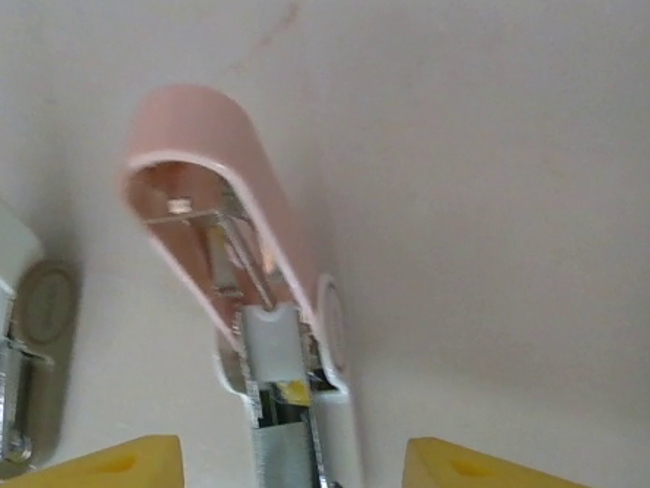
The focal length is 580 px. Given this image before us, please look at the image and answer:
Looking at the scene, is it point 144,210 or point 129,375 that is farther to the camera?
point 129,375

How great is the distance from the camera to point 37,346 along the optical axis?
0.146 meters

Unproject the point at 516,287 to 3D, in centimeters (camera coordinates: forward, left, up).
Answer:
(14.0, -4.5, -1.1)

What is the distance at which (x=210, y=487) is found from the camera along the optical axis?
0.498ft

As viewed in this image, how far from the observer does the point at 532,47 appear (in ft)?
0.462

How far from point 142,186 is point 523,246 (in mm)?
91

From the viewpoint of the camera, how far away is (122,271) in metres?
0.159

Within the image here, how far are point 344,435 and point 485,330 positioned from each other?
0.044 m

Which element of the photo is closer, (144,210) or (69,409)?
(144,210)

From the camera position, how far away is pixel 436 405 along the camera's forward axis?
0.466 feet

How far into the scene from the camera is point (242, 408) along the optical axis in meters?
0.151

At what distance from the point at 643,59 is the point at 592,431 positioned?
0.086 metres

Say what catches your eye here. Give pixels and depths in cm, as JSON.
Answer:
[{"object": "pink-lidded stapler", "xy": [259, 287], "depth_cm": 12.1}]

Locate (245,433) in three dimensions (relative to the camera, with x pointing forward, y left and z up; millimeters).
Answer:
(151, 21, -50)

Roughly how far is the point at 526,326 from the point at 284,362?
58 millimetres

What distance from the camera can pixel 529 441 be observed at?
0.138 metres

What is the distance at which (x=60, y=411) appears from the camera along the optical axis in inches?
6.28

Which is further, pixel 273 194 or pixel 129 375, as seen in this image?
pixel 129 375
